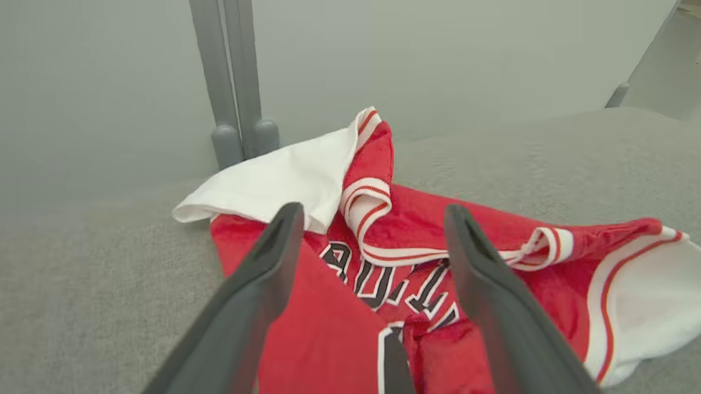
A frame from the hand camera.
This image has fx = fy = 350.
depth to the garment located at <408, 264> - 21 centimetres
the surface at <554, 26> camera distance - 66 centimetres
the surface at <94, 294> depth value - 21 centimetres
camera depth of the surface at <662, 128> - 49 centimetres
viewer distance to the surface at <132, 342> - 19 centimetres
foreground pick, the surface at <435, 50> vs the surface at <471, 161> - the surface at <471, 161>
